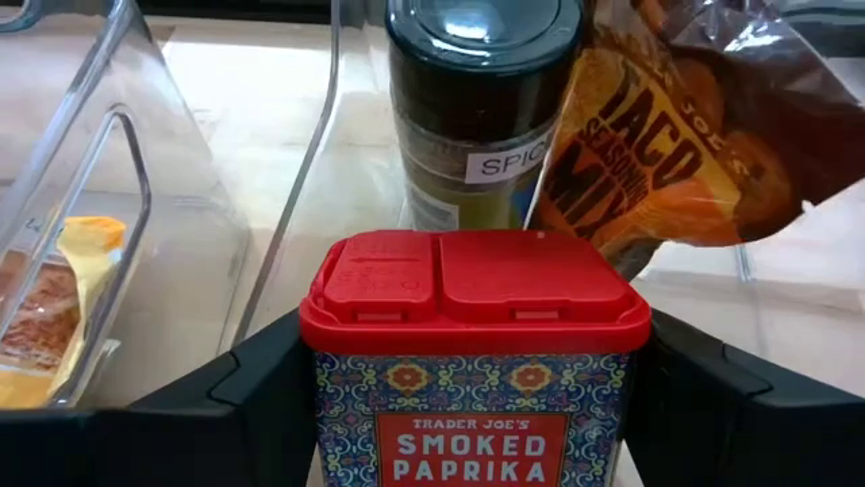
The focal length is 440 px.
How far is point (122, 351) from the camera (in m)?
0.17
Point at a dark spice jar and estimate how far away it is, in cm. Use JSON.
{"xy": [481, 53], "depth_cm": 8.5}
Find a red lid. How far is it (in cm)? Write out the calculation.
Pixel: (508, 291)
Opposite edges: (310, 292), (635, 292)
Apparent size = 635 − 310 = 325 px
Real size ≈ 6.1 cm
Depth = focal length × real size ÷ apparent size = 440 × 6.1 ÷ 325 = 8.3 cm
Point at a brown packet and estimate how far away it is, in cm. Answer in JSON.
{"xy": [43, 337], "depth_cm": 13.5}
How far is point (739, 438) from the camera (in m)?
0.06
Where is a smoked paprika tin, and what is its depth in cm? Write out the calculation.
Pixel: (476, 329)
Opposite edges: (315, 358), (630, 358)
Apparent size = 630 − 315 = 315 px
Real size ≈ 5.6 cm
Depth = focal length × real size ÷ apparent size = 440 × 5.6 ÷ 315 = 7.8 cm
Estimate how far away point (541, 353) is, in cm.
7.7
